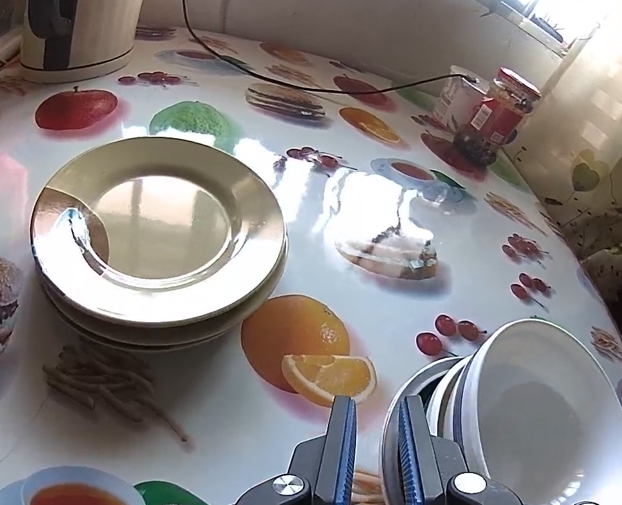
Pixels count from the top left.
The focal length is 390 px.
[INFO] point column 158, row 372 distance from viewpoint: 0.181 m
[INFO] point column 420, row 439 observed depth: 0.088 m
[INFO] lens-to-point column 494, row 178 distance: 0.494 m
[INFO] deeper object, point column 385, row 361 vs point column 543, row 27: point column 543, row 27
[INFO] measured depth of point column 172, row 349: 0.177 m
